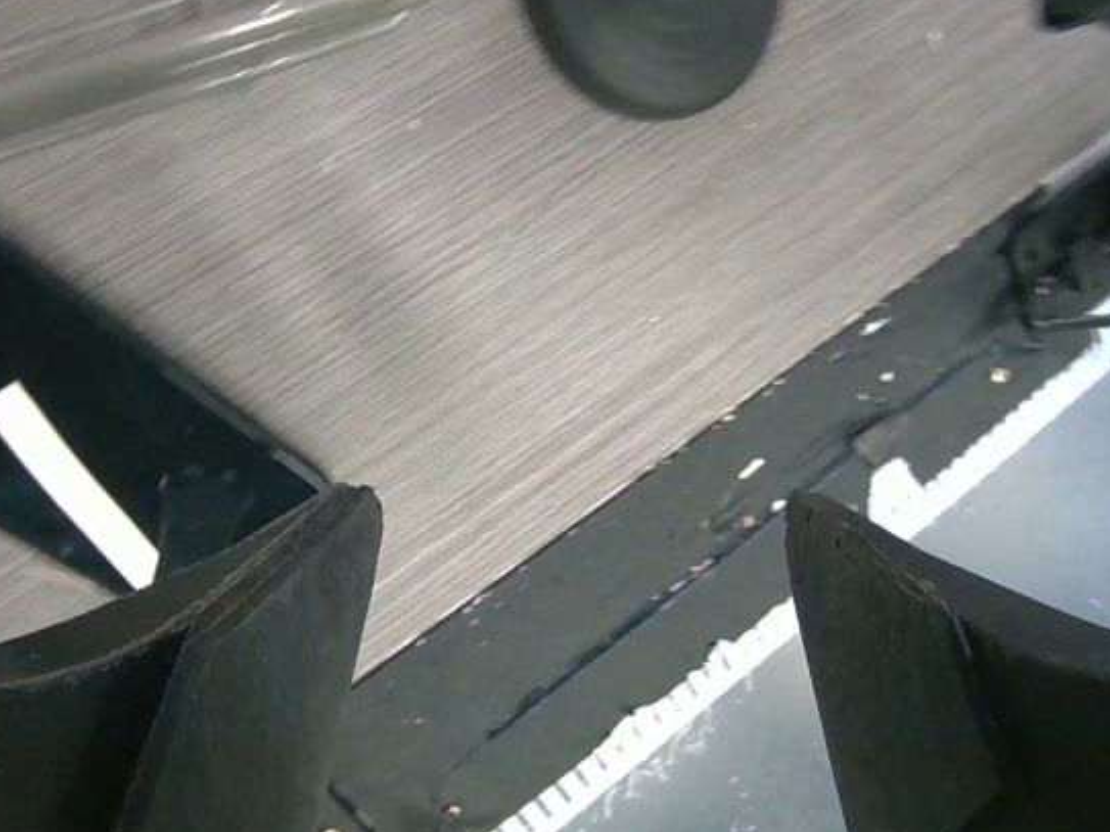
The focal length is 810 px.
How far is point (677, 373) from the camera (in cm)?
35.6
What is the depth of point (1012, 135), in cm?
40.8
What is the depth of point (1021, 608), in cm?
8.8
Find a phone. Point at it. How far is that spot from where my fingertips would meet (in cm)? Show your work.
Where the fingertips would meet: at (580, 503), depth ≈ 14.9 cm
Phone: at (86, 442), depth ≈ 26.0 cm
Forward = object depth - fingertip depth = 26.0 - 14.9 = 11.1 cm
Right of the fingertips ≈ -16.4 cm
Down from the fingertips ≈ -0.6 cm
Straight-line distance = √(forward² + right² + down²) = √(11.1² + (-16.4)² + (-0.6)²) = 19.8 cm
